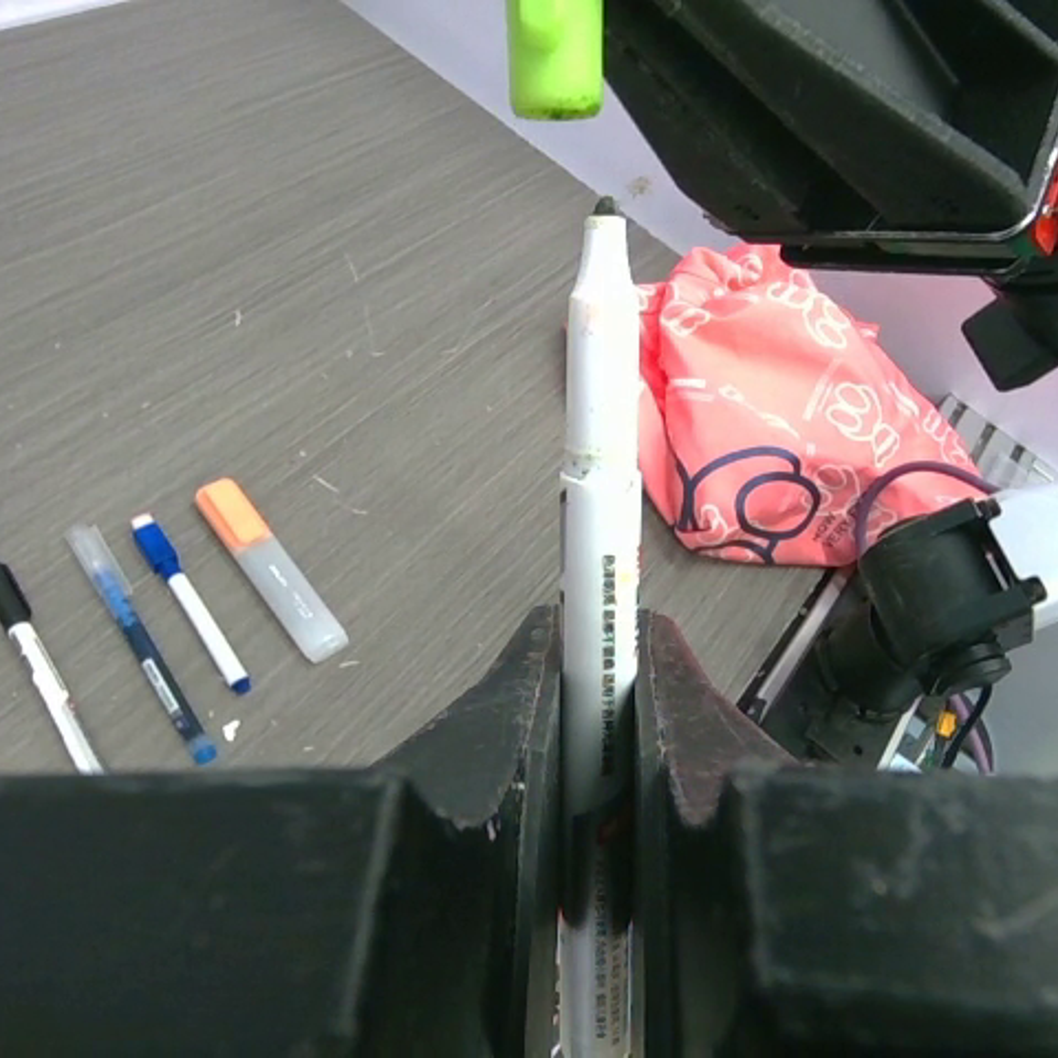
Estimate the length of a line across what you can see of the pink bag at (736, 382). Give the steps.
Physical span: about 21.7 cm
Edge pixels: (661, 285), (854, 534)
Span in the image = sqrt((854 - 661)^2 + (534 - 285)^2) = 315 px
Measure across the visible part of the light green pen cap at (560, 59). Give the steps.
Physical span: about 1.0 cm
Edge pixels: (510, 59), (600, 59)
Span in the image = 600 - 510 = 90 px
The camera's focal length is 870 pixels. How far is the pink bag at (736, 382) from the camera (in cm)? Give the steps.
Depth = focal length * physical span / span in the image = 870 * 21.7 / 315 = 59.9 cm
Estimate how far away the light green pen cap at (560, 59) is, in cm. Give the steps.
Depth = focal length * physical span / span in the image = 870 * 1.0 / 90 = 9.7 cm
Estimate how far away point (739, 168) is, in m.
0.138
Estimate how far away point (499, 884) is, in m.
0.064
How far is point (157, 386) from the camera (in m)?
0.503
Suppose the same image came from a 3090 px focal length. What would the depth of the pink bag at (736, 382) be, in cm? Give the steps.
Depth = focal length * physical span / span in the image = 3090 * 21.7 / 315 = 212.9 cm
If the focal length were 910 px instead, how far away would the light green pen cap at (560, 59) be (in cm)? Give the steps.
Depth = focal length * physical span / span in the image = 910 * 1.0 / 90 = 10.1 cm
